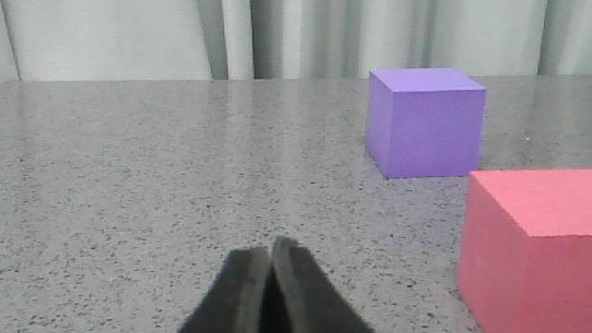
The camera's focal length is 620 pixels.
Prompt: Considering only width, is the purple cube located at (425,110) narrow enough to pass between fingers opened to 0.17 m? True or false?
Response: true

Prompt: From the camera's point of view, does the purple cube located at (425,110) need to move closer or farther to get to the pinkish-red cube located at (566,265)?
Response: closer

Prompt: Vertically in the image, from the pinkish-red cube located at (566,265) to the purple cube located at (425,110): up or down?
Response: up

